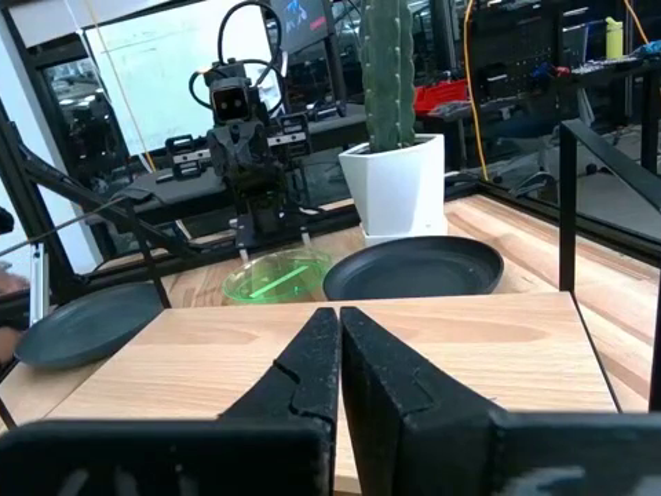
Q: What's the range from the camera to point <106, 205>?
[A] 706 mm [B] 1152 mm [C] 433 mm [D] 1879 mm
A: [A] 706 mm
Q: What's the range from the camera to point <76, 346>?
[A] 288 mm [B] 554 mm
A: [B] 554 mm
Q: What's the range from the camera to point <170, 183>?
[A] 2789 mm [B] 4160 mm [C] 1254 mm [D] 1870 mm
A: [C] 1254 mm
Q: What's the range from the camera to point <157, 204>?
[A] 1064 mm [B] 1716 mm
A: [A] 1064 mm
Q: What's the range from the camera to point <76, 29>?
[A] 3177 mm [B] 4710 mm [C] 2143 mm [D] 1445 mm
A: [A] 3177 mm
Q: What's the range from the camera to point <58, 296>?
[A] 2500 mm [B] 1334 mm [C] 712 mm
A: [C] 712 mm
